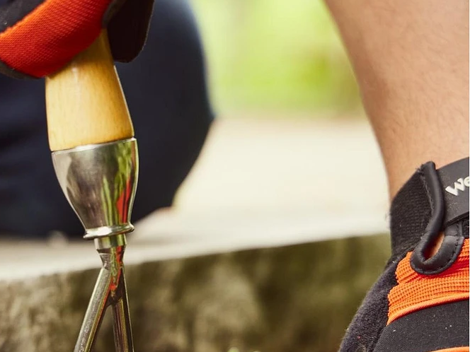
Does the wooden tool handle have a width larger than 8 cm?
no
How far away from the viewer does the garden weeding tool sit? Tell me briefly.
Maybe 51.5 cm.
